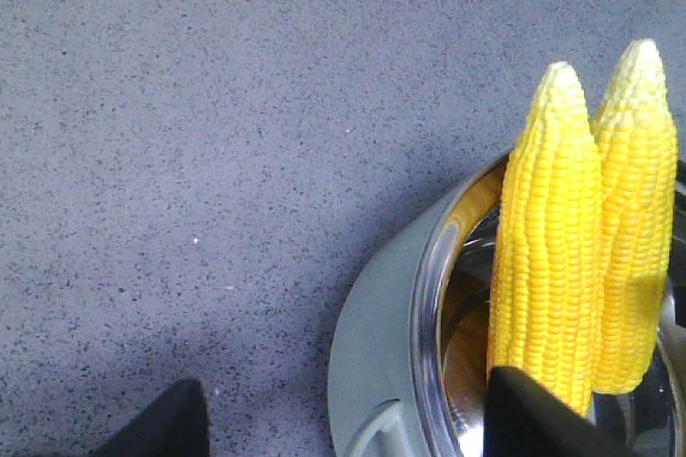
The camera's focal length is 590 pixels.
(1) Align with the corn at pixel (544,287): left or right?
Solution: right
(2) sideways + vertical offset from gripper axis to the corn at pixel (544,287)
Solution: right: 9.3 cm, then down: 3.7 cm
